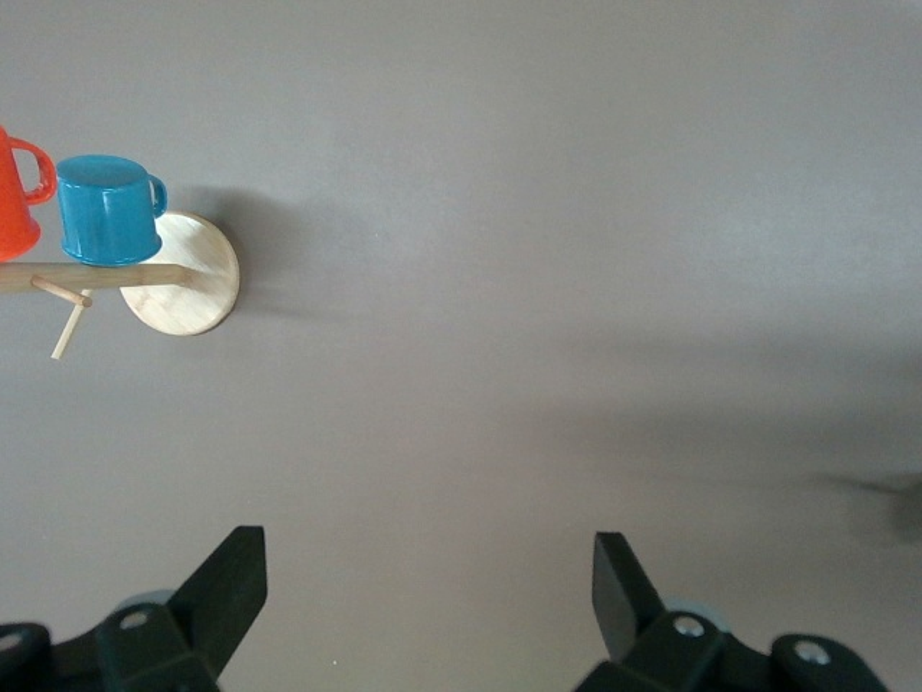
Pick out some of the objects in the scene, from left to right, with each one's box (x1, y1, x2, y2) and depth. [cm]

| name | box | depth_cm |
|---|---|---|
| red mug | [0, 127, 56, 261] | 34.4 |
| wooden mug tree | [0, 212, 241, 359] | 58.3 |
| blue mug | [58, 154, 167, 267] | 43.4 |

